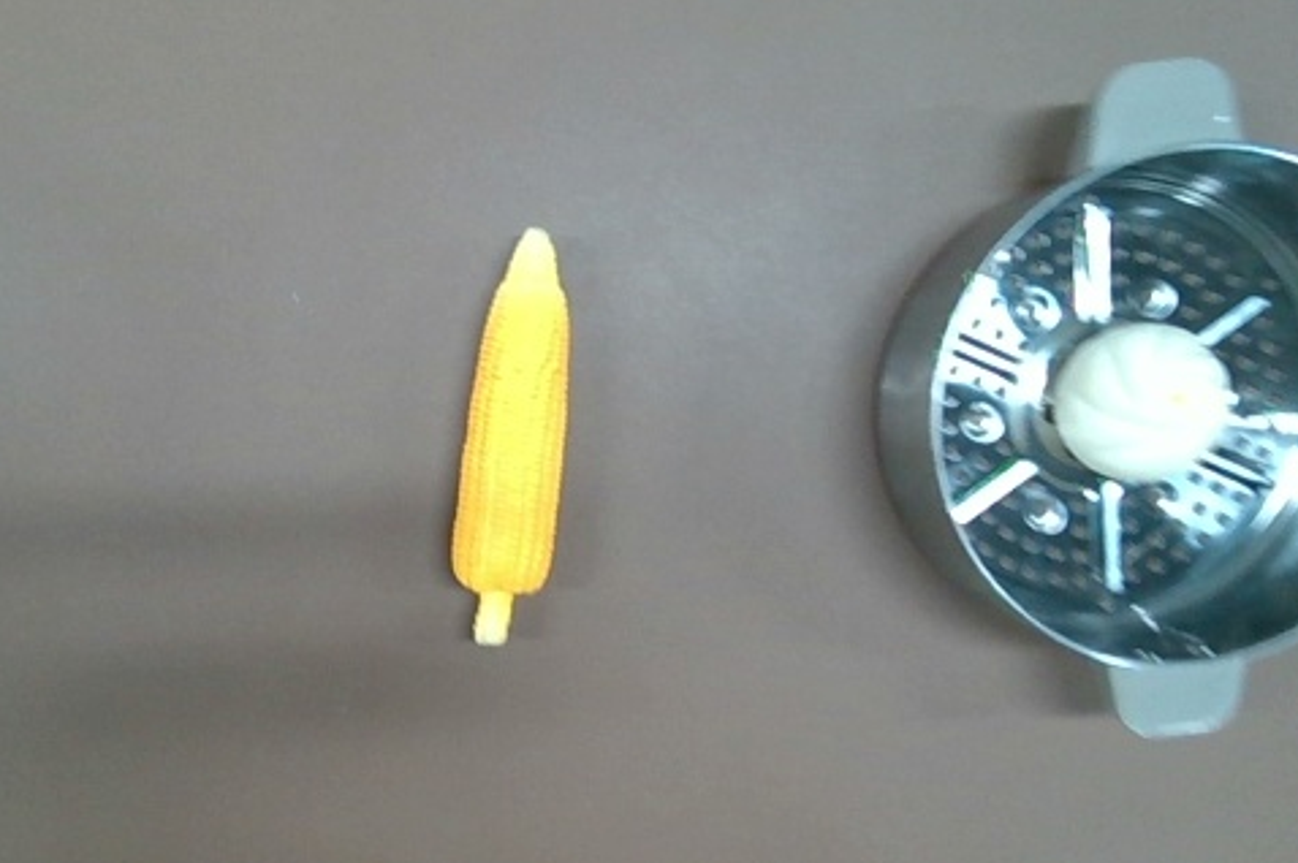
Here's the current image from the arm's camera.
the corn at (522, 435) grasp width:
4.9 cm
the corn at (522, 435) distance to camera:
50.0 cm
